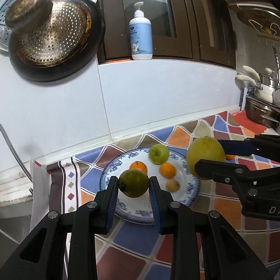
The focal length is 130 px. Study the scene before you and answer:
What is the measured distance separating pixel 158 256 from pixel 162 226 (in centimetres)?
15.1

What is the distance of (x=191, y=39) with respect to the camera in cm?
38.0

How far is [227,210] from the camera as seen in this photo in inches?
7.47

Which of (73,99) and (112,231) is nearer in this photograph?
(112,231)

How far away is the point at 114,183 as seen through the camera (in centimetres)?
10.3

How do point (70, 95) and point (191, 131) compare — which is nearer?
point (70, 95)

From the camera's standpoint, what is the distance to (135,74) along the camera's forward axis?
12.19 inches

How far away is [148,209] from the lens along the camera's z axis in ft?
0.708

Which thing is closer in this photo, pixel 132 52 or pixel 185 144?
pixel 132 52

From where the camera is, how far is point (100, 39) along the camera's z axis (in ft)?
0.730

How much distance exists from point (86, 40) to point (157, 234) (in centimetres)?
37.7

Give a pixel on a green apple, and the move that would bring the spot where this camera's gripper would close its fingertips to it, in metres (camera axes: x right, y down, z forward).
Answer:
(159, 154), offset (0.052, -0.008, 0.175)

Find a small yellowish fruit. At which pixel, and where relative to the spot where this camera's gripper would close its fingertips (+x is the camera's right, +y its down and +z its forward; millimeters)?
(173, 186), offset (72, 47, 112)

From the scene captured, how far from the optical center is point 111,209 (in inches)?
3.09

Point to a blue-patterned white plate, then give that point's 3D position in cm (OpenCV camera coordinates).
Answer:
[191, 185], at (10.7, 9.3, 24.9)

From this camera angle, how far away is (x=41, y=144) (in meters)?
0.278

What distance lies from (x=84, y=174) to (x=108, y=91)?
217 millimetres

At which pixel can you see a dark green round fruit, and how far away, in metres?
(134, 183), 0.112 metres

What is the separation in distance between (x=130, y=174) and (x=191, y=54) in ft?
1.692

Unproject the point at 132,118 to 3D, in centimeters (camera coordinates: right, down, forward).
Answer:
(-2.2, -6.0, 36.4)

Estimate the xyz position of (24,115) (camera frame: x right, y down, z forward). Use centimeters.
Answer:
(-27.8, -6.5, 22.5)
